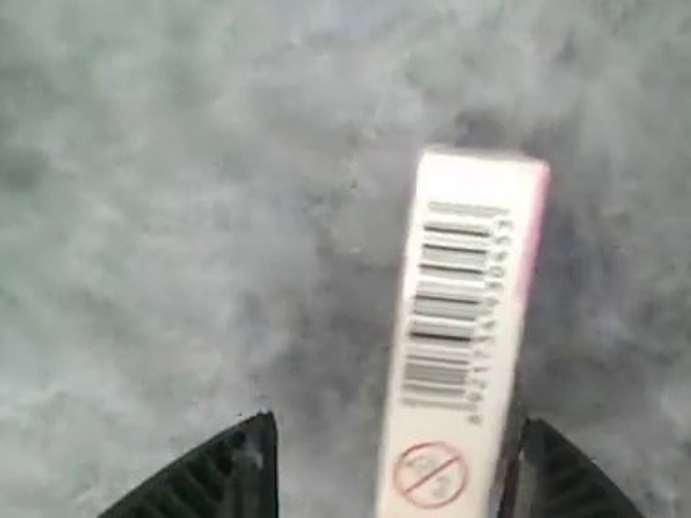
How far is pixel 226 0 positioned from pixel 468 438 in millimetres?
68

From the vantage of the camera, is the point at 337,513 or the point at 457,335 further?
the point at 337,513

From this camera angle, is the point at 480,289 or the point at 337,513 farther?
the point at 337,513

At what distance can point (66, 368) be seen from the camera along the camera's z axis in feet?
0.406

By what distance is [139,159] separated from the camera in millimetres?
117

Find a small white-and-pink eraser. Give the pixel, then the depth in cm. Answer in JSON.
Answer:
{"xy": [460, 335], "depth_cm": 11.0}

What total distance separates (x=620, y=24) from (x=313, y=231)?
50 mm

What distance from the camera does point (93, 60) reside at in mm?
113

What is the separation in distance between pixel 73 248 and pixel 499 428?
0.066 metres

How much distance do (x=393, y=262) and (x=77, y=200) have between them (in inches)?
1.82

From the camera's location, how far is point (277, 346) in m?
0.123

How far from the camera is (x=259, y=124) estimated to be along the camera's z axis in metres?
0.116

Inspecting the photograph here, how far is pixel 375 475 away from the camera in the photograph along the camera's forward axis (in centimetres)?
12.9

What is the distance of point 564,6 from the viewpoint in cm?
11.3

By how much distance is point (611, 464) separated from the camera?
12.9 cm

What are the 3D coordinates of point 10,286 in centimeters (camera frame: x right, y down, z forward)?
(-4.9, 0.4, 12.1)

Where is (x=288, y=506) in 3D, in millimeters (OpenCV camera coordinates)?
(-9, 40, 130)
